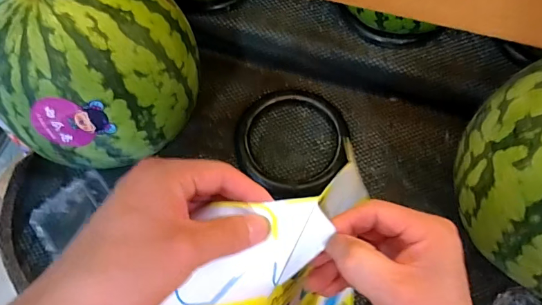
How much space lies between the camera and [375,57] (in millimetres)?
519

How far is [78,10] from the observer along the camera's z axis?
13.40 inches

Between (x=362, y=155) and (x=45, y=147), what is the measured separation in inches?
14.75

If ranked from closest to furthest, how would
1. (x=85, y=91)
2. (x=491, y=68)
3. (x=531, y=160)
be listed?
(x=531, y=160) < (x=85, y=91) < (x=491, y=68)

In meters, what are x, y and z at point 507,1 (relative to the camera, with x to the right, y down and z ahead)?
(0.091, -0.058, 0.154)

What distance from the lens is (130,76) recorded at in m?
0.368

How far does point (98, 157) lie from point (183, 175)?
225 millimetres

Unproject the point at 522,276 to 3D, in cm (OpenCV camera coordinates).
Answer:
(23.1, 11.4, 36.9)

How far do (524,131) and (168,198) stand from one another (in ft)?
0.935

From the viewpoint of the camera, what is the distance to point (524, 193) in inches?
12.54

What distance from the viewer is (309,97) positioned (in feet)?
1.836

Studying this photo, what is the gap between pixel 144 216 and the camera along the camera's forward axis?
209 mm

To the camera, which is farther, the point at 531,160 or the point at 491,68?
the point at 491,68

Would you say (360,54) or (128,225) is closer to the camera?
(128,225)

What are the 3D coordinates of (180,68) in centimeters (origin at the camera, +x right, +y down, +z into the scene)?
(-9.2, -8.5, 41.1)

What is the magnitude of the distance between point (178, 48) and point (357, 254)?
27.8cm

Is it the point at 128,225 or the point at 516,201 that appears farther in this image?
the point at 516,201

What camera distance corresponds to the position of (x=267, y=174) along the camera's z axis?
0.536 meters

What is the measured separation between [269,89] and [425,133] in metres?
0.227

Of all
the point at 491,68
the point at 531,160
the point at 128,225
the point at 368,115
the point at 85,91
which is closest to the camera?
the point at 128,225

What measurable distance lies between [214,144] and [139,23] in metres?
0.215

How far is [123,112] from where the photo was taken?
1.249 ft

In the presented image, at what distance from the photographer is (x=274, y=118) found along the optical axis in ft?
1.880
